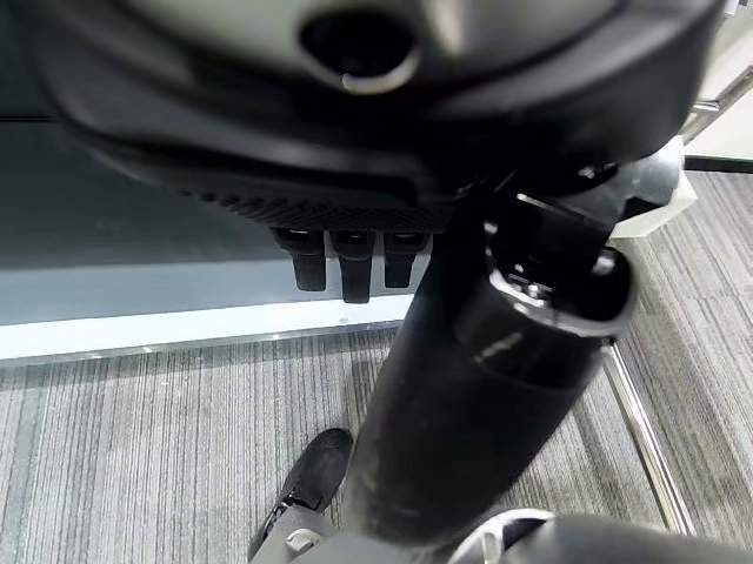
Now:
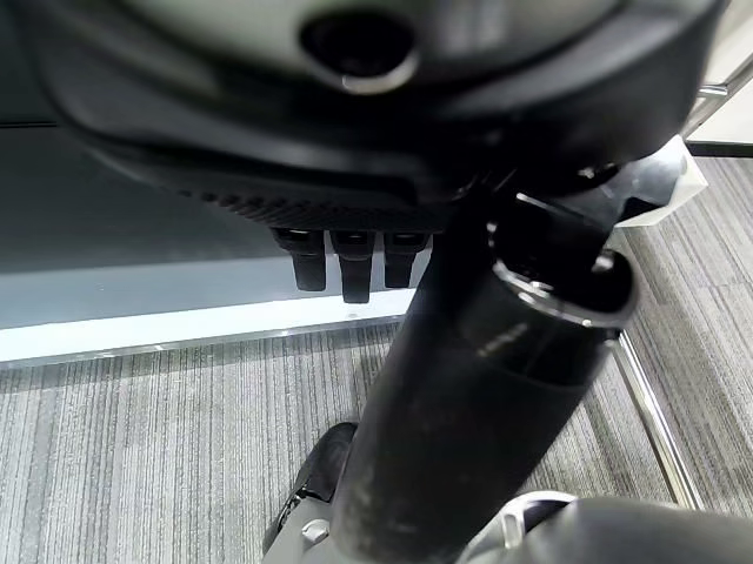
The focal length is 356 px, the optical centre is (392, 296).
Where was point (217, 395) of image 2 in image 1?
[204, 399]
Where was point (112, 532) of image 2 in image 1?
[93, 538]
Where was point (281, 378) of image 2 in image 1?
[271, 383]
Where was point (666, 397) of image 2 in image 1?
[654, 407]
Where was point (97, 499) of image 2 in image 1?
[78, 504]
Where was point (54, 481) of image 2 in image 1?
[35, 484]
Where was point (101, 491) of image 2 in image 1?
[83, 496]
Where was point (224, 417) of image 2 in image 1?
[211, 421]
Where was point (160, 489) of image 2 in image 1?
[144, 494]
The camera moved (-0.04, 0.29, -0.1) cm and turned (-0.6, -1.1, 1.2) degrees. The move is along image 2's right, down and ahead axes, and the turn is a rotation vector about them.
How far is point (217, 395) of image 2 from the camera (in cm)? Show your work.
In image 1: (204, 399)
Lens distortion: small
With the camera's turn undone = (204, 399) rotated by (0.6, 1.1, -1.2) degrees = (215, 398)
Disparity in y = 398 - 395 = 3 px, too small to triangulate
Depth: about 52.1 cm
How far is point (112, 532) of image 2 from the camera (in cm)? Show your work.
In image 1: (93, 538)
Lens distortion: small
With the camera's turn undone = (93, 538) rotated by (0.6, 1.1, -1.2) degrees = (111, 535)
Disparity in y = 535 - 532 = 3 px, too small to triangulate
Depth: about 44.1 cm
